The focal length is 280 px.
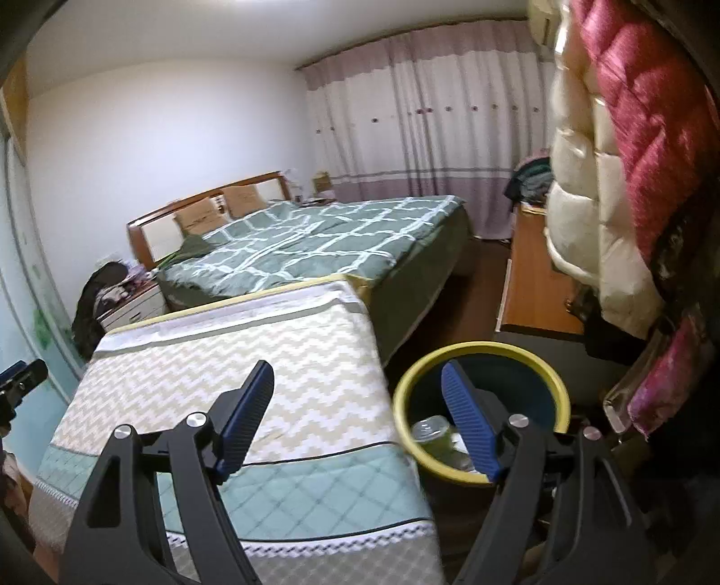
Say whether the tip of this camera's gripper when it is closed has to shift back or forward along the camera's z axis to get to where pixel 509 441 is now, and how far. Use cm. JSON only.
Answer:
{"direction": "back", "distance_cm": 6.3}

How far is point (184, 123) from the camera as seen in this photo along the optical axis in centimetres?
199.8

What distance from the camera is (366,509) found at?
0.18 meters

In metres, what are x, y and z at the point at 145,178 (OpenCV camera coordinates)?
(-1.955, -1.068, 1.826)

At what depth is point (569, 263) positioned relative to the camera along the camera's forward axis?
343 mm

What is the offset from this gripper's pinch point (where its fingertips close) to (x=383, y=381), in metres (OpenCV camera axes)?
(0.033, 0.074, 0.207)

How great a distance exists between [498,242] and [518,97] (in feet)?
5.33

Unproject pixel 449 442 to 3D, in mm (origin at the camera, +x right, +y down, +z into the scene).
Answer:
(114, 182, 292)

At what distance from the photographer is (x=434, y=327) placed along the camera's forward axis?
1.65 meters

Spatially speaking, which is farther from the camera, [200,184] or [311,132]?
[311,132]

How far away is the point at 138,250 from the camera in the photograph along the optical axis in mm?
1840

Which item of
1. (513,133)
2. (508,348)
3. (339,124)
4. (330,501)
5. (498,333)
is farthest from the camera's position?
(339,124)

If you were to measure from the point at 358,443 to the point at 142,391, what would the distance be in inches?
14.53

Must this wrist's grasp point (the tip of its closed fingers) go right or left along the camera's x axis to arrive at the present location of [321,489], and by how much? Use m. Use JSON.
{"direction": "left", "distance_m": 0.032}

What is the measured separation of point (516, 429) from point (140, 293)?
2344 mm

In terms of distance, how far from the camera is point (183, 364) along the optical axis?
394mm

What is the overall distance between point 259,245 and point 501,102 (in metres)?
2.64

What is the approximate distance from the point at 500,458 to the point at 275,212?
9.222ft

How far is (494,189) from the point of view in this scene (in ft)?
8.01

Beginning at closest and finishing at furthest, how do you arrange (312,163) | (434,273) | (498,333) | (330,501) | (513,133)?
(330,501), (498,333), (434,273), (513,133), (312,163)

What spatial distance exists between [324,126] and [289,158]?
0.66m

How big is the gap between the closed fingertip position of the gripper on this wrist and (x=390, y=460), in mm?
148

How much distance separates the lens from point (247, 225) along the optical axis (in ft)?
7.66

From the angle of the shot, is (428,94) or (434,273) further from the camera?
(428,94)

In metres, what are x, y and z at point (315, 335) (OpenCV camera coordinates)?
(-0.063, 0.063, 0.422)

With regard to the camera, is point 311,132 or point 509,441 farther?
point 311,132

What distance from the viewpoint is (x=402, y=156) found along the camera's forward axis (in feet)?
9.44
